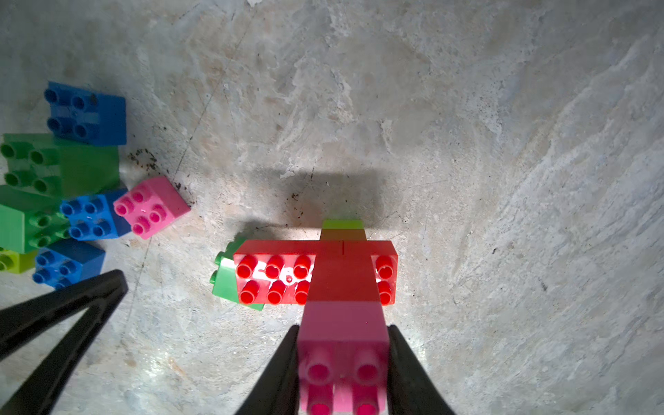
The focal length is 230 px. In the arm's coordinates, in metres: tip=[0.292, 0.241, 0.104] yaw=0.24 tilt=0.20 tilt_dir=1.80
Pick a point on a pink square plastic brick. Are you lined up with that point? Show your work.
Pink square plastic brick: at (341, 358)
Where the gripper would land: (339, 338)
Gap right in the picture ≈ 0.000 m
Gap up in the picture ≈ 0.006 m, after correcting for the viewing angle (in raw pixels, the point is below the landing spot)
Picture right, in the arm's axes = (cos(yaw), sin(yaw)) = (cos(0.24), sin(0.24)) = (0.971, 0.238)
Picture up, in the arm's axes = (-sin(yaw), cos(yaw)) = (-0.238, 0.971)
Move = gap right × picture right + gap up × picture up = 0.000 × (0.971, 0.238) + 0.006 × (-0.238, 0.971) = (-0.001, 0.006) m
Goal = tip + move = (0.292, 0.241) + (-0.001, 0.006) = (0.291, 0.247) m
Distance to move = √((-0.001)² + 0.006²) = 0.006 m
Lined up (within 0.02 m)? 0.006 < 0.02, so yes
